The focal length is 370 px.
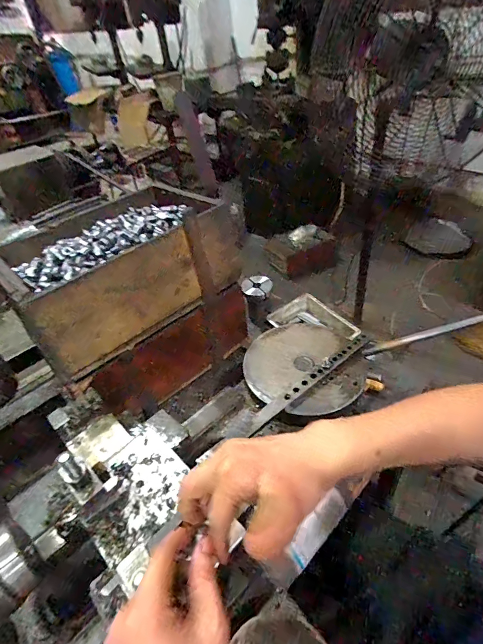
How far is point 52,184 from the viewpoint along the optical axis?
3.624ft

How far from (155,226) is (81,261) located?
0.136 meters

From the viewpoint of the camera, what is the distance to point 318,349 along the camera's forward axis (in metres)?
0.614

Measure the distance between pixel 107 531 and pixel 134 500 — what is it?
1.46 inches

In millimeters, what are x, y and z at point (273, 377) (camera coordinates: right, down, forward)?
(49, 85, 570)

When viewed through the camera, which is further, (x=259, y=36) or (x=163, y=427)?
(x=259, y=36)

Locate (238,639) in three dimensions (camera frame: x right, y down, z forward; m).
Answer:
(-0.002, 0.270, 0.320)

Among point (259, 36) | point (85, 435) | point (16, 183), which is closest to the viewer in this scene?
point (85, 435)

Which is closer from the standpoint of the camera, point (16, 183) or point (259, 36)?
point (16, 183)

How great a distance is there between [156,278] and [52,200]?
74.2 cm

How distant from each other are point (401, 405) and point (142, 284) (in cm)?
40.2

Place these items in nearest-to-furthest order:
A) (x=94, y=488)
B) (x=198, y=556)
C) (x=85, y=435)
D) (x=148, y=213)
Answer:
(x=198, y=556) < (x=94, y=488) < (x=85, y=435) < (x=148, y=213)

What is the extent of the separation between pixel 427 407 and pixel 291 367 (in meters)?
0.261

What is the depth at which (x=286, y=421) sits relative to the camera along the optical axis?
552 millimetres

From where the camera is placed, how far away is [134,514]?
15.37 inches

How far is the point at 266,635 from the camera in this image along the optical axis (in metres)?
0.322

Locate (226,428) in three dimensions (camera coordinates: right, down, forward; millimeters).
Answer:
(-23, 162, 572)

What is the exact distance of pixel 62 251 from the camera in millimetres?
608

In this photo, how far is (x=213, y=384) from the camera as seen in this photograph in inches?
30.46

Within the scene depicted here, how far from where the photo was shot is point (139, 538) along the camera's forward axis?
373 mm

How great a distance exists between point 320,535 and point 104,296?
1.530ft

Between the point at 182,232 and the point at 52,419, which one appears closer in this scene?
the point at 52,419

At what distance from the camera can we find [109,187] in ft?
4.056
